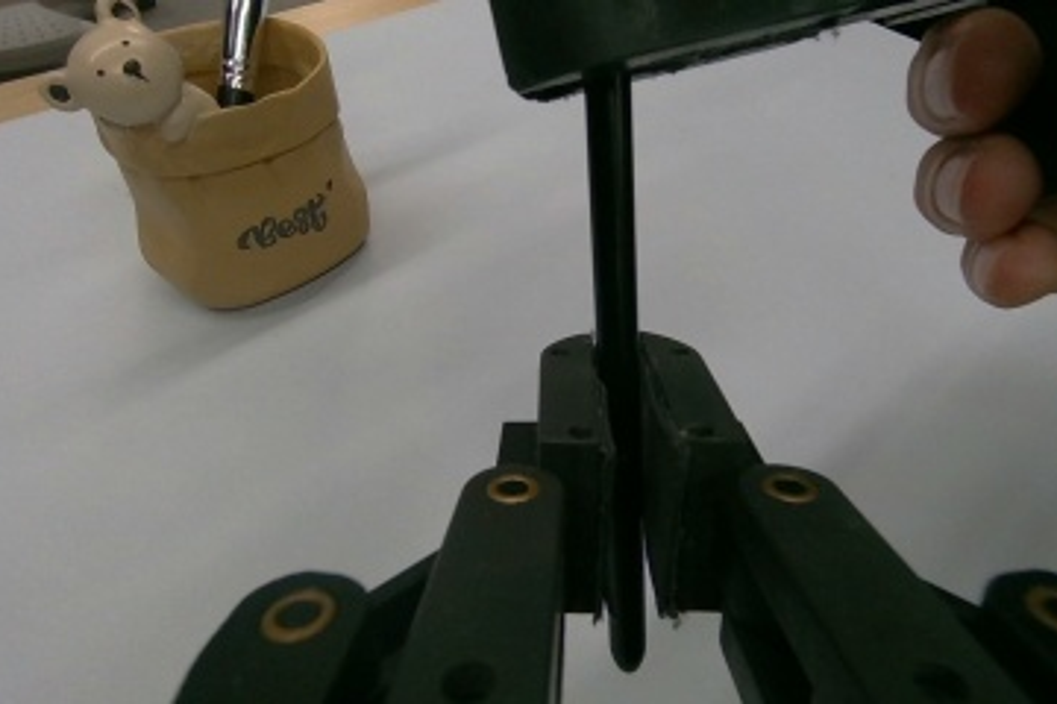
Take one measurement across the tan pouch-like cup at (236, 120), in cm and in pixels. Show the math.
True size ≈ 7.6 cm
Endpoints: (131, 186), (327, 64)
Size in the image = sqrt((327 - 131)^2 + (186 - 64)^2) = 231 px
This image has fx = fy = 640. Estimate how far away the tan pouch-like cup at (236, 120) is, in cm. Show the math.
Distance = focal length * true size / size in the image = 640 * 7.6 / 231 = 21.1 cm
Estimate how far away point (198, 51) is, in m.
0.23
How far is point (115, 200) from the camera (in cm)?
28.6
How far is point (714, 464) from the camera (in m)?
0.08
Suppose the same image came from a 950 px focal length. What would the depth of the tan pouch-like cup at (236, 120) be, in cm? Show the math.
Distance = focal length * true size / size in the image = 950 * 7.6 / 231 = 31.3 cm
